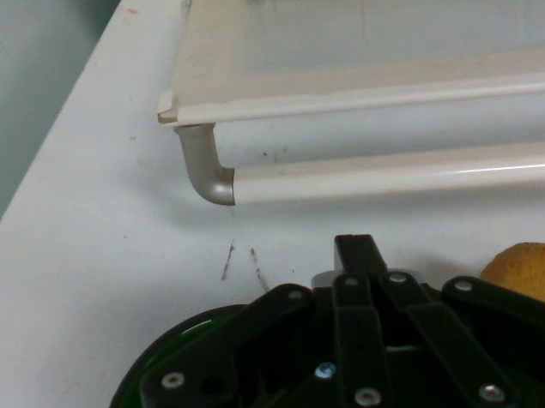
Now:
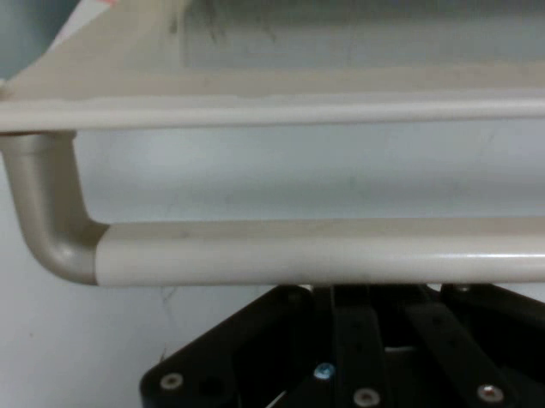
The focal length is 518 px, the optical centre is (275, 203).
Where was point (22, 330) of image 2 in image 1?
[116, 244]
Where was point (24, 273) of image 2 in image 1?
[111, 200]
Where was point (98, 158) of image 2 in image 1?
hidden
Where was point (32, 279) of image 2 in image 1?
[118, 205]
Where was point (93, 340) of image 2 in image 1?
[174, 247]
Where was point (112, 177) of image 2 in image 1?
hidden
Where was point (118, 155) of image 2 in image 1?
hidden
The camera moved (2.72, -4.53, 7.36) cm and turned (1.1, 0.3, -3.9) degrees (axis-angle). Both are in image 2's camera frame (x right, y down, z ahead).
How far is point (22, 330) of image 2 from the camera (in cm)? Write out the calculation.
Match in image 1: (116, 244)
Lens distortion: small
Without the rotation = (116, 244) rotated by (-1.1, -0.3, 3.9) degrees = (110, 243)
Disparity in x = 110 - 22 = 88 px
Pixels from centre = 110 - 275 = -165 px
Depth = (focal length * move right - pixels from centre * move ahead) / disparity = (518 * 2.72 - (-165) * 7.36) / 88 = (1408.96 - (-1214.4)) / 88 = 2623.36 / 88 = 29.8 cm
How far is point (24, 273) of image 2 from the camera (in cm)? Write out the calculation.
Match in image 1: (111, 200)
Lens distortion: small
Without the rotation = (111, 200) rotated by (-1.1, -0.3, 3.9) degrees = (108, 199)
Disparity in x = 108 - 24 = 84 px
Pixels from centre = 108 - 275 = -167 px
Depth = (focal length * move right - pixels from centre * move ahead) / disparity = (518 * 2.72 - (-167) * 7.36) / 84 = (1408.96 - (-1229.12)) / 84 = 2638.08 / 84 = 31.4 cm
